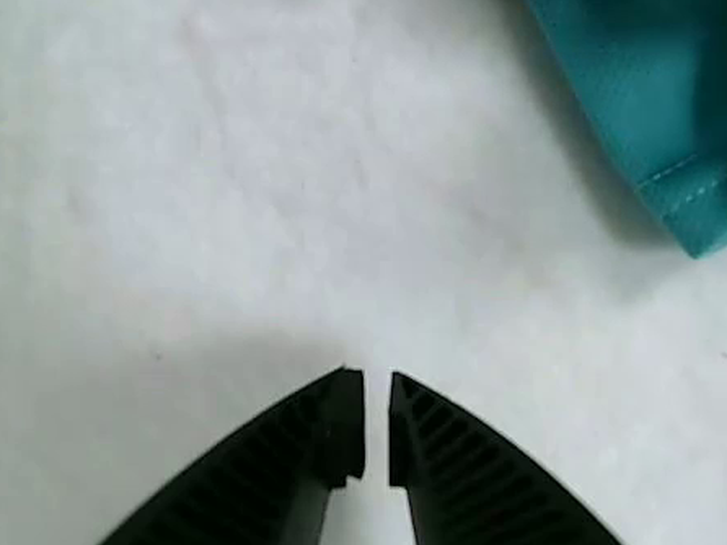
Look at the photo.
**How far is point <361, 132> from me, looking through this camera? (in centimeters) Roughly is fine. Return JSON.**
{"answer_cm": 15}

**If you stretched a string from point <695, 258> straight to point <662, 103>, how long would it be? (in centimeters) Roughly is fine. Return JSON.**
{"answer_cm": 3}

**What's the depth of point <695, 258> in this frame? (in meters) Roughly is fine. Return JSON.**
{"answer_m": 0.13}

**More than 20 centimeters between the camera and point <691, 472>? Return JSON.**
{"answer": false}

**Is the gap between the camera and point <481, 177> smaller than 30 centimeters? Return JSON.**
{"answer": true}

